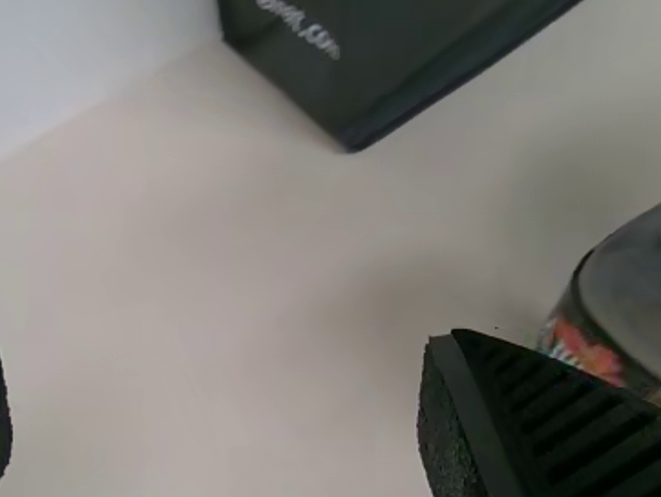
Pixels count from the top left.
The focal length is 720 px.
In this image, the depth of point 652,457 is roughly 9 centimetres.
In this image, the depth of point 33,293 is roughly 38 centimetres.
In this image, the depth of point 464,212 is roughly 41 centimetres.
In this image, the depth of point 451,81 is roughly 45 centimetres.
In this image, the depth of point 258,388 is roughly 35 centimetres.
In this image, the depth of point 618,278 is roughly 24 centimetres.
